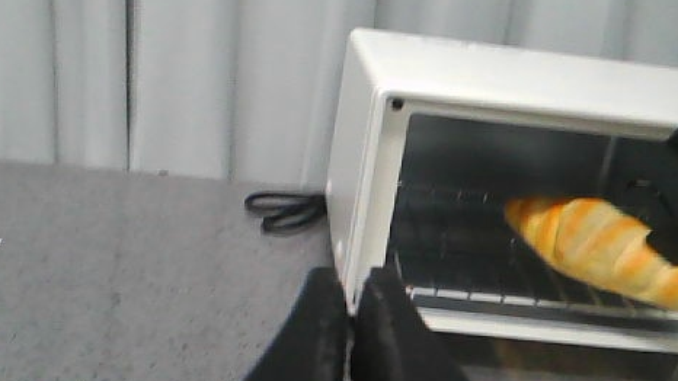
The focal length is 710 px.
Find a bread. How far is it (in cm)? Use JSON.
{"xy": [589, 240], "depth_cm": 49.0}
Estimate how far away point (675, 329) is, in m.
0.53
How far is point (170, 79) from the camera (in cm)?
73.4
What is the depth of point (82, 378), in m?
0.45
